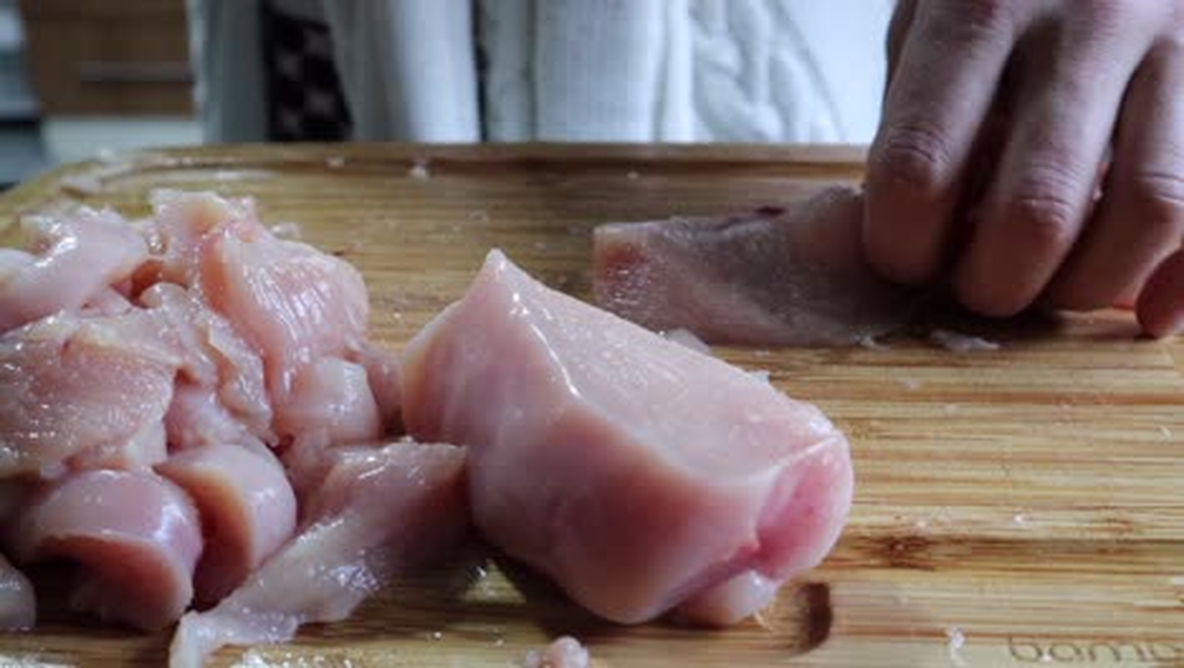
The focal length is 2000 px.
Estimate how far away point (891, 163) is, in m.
0.36
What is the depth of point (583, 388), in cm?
29.8
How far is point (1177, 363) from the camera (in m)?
0.36
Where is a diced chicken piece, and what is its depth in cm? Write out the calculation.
Position in the image: (621, 454)
Endpoints: (408, 347), (823, 555)
Apparent size = √((823 − 408)² + (555 − 347)²) = 464 px
Real size ≈ 6.8 cm
Depth = focal length × real size ÷ apparent size = 2000 × 6.8 ÷ 464 = 29.3 cm
